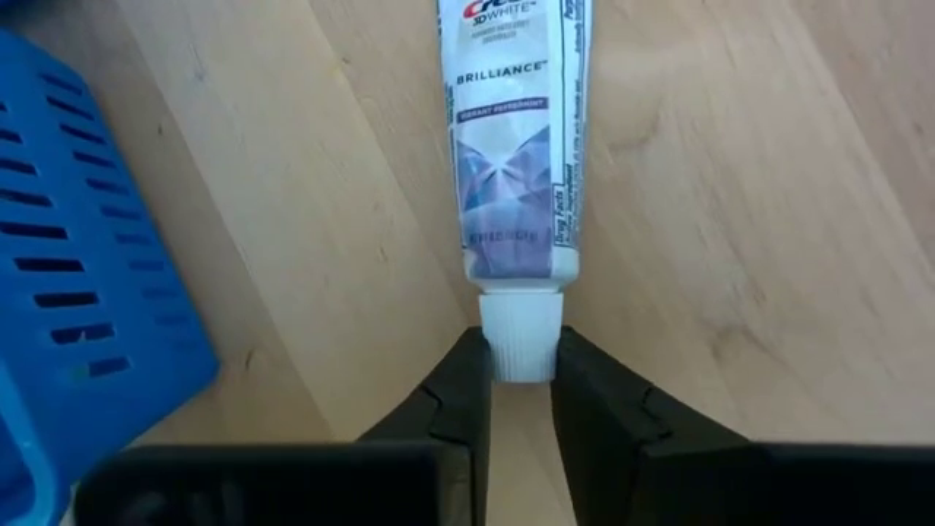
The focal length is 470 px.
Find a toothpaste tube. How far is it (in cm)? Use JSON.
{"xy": [514, 41], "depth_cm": 9.2}
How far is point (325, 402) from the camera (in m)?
0.123
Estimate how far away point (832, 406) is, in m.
0.103
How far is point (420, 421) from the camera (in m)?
0.063
